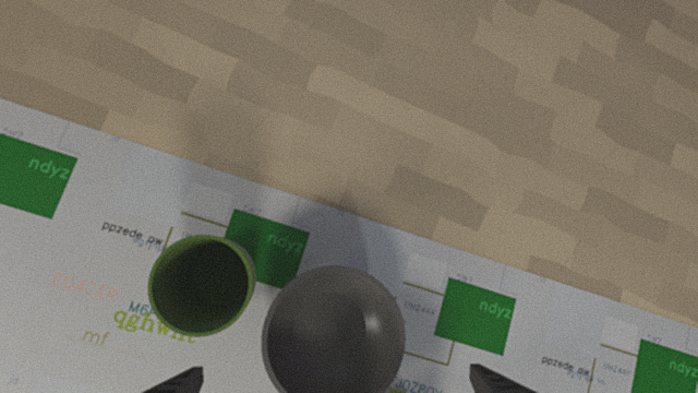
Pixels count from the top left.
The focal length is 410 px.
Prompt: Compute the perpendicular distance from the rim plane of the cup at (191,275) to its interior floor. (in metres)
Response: 0.074 m.

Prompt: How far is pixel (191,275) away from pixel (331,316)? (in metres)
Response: 0.102 m.

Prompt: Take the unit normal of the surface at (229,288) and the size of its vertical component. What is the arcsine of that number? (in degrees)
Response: 90°.

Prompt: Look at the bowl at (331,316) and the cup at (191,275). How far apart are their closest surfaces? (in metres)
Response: 0.013 m.

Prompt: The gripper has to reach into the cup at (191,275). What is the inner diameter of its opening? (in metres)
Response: 0.050 m.

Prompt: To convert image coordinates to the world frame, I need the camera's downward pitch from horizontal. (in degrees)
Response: 79°.

